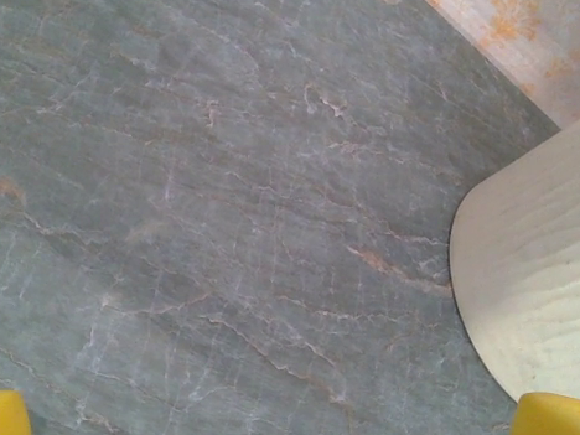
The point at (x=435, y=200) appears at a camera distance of 411 mm.
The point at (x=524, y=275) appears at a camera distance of 326 mm.
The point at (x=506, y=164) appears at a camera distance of 479 mm.
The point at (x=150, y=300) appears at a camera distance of 266 mm.
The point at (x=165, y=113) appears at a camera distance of 317 mm.
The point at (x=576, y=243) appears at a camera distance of 295 mm.
